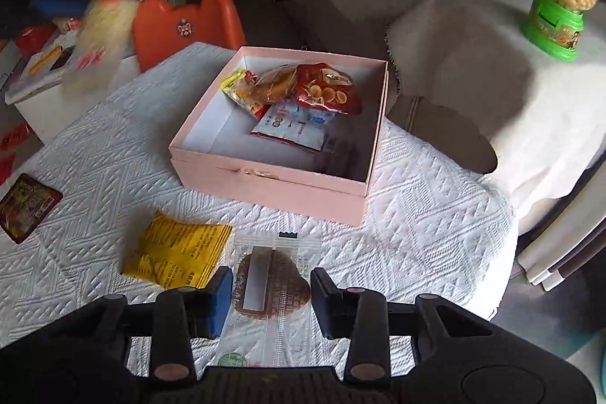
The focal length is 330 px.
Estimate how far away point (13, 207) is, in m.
0.373
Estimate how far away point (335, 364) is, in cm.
24.6
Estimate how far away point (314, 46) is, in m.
1.170
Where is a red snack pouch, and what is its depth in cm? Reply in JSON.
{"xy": [323, 87], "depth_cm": 36.4}
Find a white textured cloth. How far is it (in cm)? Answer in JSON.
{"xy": [437, 232], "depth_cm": 30.0}
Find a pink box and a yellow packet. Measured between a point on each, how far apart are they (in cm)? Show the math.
Pink box: at (216, 157), depth ≈ 30.0 cm
Yellow packet: at (177, 253), depth ≈ 29.8 cm
Gap in the image plane ≈ 9.7 cm
Depth gap = 30.0 - 29.8 = 0.2 cm
Distance = sqrt(gap in the image plane^2 + depth gap^2) = sqrt(9.7^2 + 0.2^2) = 9.7 cm
